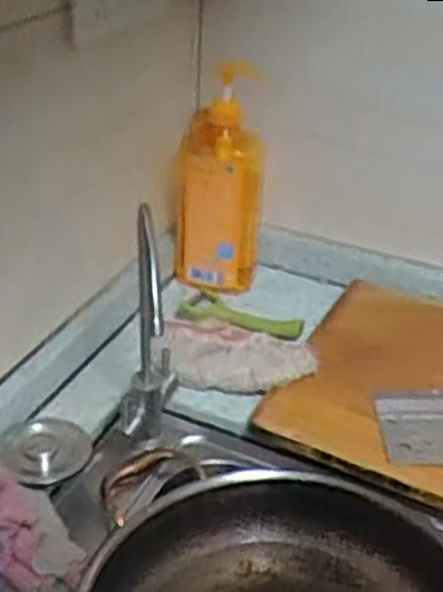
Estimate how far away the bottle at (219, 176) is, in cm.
90.1
